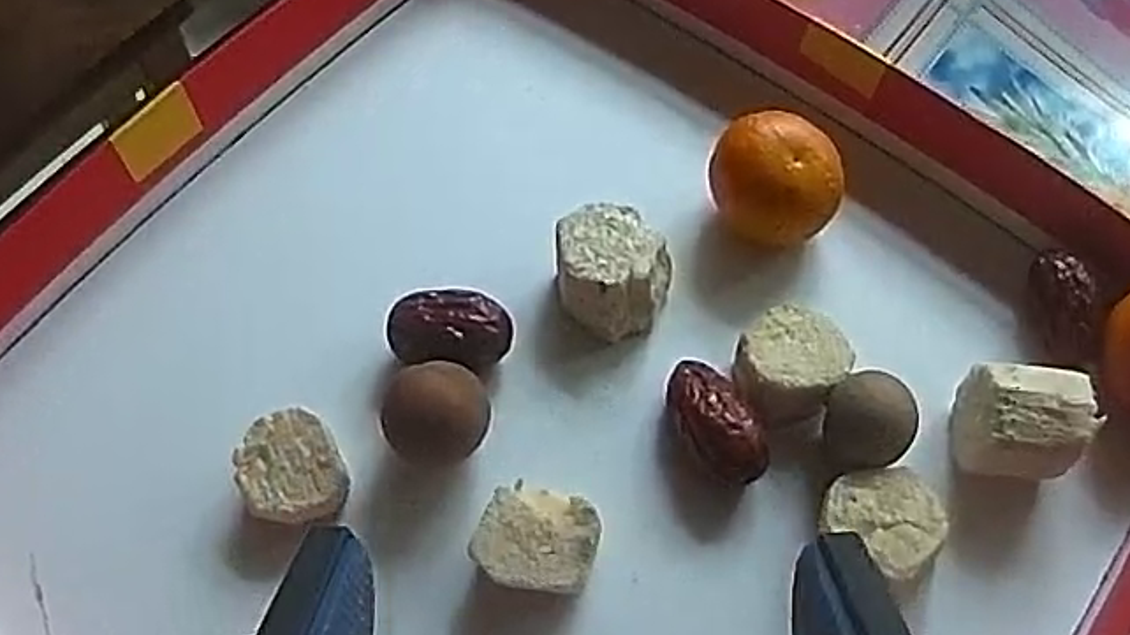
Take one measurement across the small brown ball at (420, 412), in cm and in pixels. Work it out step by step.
True size ≈ 2.4 cm
Opposite edges: (381, 412), (490, 412)
Apparent size = 490 - 381 = 109 px
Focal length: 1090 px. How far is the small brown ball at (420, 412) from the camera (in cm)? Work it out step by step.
Distance = focal length × true size / apparent size = 1090 × 2.4 / 109 = 24.0 cm
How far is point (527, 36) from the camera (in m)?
0.31
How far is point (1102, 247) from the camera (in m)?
0.26
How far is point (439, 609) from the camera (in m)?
0.23
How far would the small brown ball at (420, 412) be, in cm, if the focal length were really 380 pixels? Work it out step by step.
Distance = focal length × true size / apparent size = 380 × 2.4 / 109 = 8.4 cm
